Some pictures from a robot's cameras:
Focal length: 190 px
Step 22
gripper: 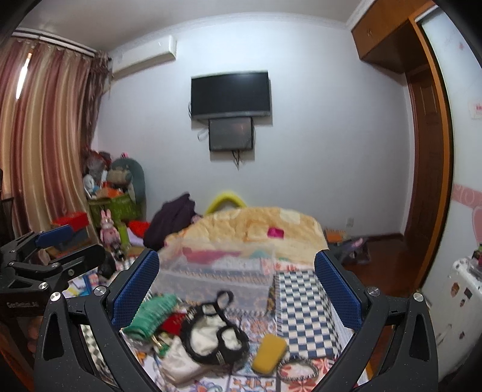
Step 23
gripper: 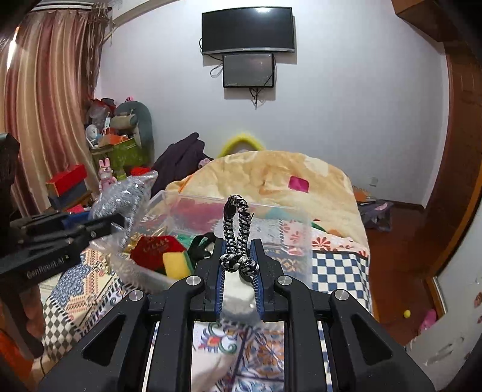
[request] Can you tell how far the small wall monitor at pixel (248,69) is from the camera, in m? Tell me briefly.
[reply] 1.15 metres from the camera.
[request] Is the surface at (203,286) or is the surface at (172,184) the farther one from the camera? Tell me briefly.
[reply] My answer is the surface at (172,184).
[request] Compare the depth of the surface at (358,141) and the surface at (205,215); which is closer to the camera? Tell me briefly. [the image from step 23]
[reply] That would be the surface at (205,215).
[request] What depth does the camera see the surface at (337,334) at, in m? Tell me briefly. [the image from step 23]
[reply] It's roughly 0.05 metres from the lens.
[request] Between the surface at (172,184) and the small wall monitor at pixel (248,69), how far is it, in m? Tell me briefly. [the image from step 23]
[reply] It's about 1.05 metres.
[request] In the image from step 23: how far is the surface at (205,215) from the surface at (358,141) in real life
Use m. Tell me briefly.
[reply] About 1.56 metres.
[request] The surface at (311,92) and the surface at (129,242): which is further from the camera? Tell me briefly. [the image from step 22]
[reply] The surface at (311,92) is further away.
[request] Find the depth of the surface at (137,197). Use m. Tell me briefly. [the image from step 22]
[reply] The camera is 1.72 metres from the surface at (137,197).
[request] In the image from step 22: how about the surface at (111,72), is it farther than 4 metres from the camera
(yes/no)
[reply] no
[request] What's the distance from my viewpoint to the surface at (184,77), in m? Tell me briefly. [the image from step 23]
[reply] Somewhere near 1.32 metres.
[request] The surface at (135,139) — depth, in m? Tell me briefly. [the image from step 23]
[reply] That's 1.50 metres.
